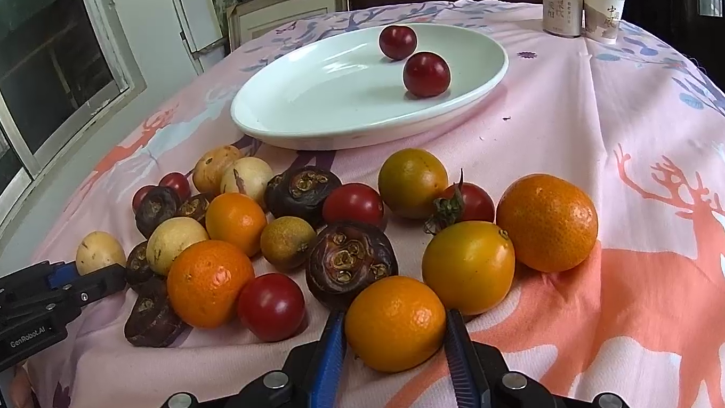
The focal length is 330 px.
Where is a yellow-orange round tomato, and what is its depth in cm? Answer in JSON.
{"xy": [469, 261], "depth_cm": 11.8}
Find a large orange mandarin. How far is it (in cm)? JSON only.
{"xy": [549, 220], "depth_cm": 11.9}
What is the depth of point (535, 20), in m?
0.434
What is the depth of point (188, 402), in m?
0.061
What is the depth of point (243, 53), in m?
0.526
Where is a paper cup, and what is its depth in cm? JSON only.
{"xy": [603, 6], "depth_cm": 31.5}
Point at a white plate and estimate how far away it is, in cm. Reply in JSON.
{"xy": [330, 95], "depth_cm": 29.3}
